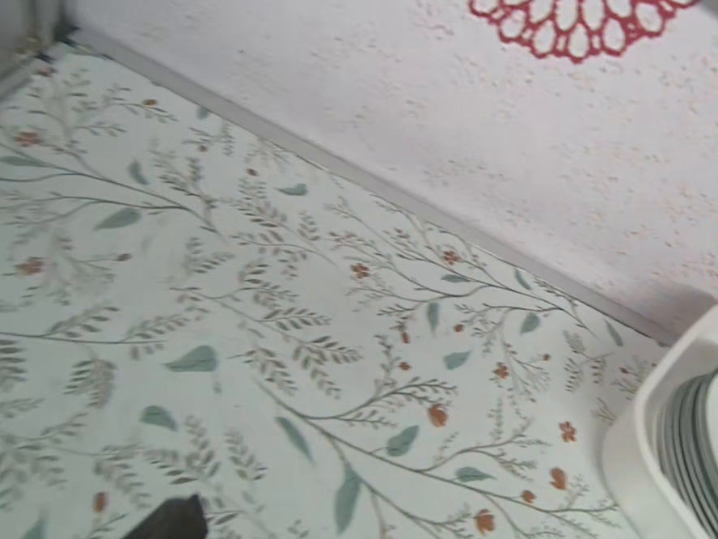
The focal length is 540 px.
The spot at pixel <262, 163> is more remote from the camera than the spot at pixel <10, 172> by 0.065 meters.
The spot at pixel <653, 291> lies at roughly 0.538 meters from the camera.
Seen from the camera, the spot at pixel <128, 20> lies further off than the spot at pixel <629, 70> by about 0.126 meters.
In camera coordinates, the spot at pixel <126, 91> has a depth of 0.499 meters.
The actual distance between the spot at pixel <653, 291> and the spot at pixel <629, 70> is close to 0.251 meters.
